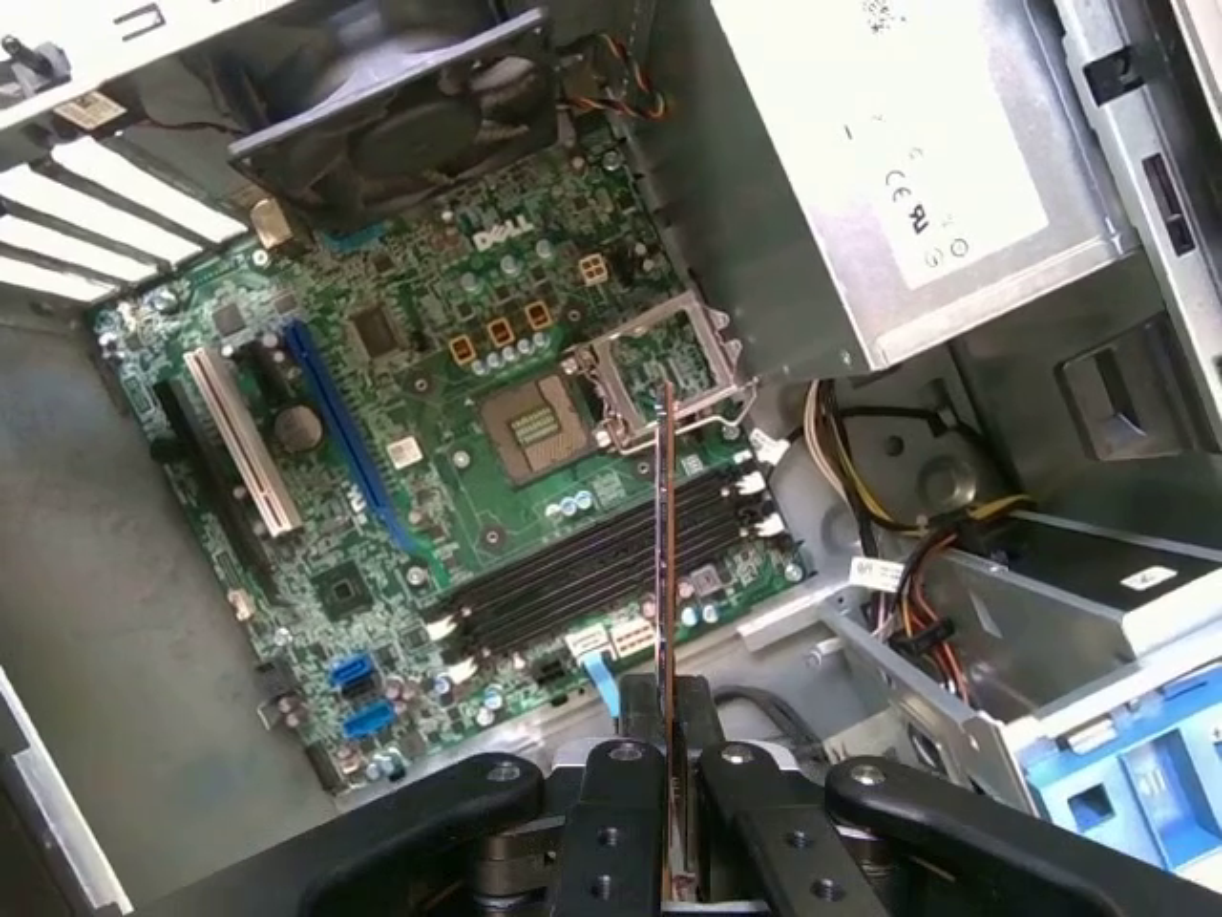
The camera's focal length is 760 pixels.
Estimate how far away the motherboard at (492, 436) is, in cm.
33.6
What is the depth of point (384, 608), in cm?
34.3
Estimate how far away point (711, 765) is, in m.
0.116
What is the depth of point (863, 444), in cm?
36.0
